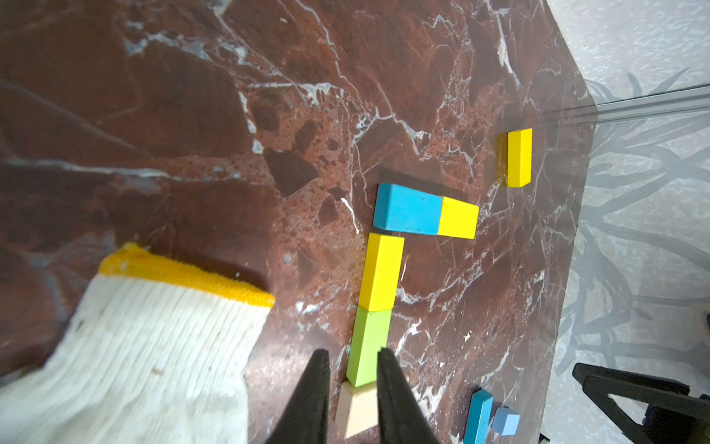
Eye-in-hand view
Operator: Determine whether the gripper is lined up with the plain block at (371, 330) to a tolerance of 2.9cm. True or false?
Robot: false
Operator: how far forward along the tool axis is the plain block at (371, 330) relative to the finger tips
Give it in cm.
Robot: approx. 6.0cm
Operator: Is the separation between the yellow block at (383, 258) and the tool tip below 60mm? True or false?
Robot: false
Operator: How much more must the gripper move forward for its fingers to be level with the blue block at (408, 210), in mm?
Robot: approx. 101mm
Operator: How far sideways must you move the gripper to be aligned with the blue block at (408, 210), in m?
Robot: 0.039m right
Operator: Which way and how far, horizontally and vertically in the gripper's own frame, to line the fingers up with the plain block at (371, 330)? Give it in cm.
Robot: 1.2cm right / 5.4cm down
